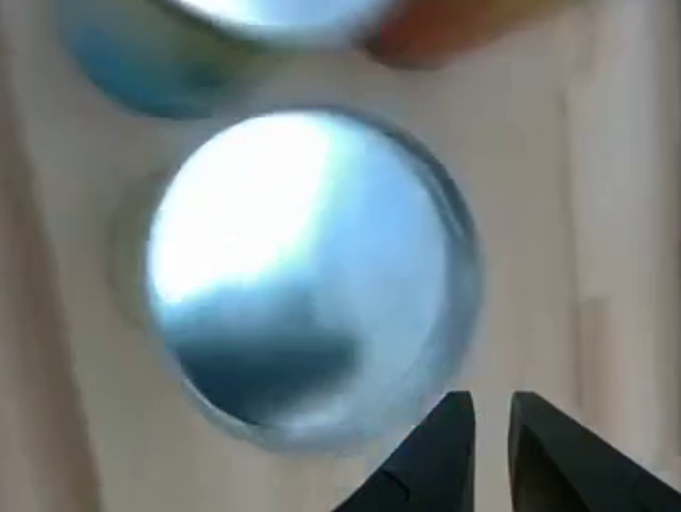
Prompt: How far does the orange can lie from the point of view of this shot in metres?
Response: 0.214 m

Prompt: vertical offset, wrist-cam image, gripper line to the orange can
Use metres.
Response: 0.082 m up

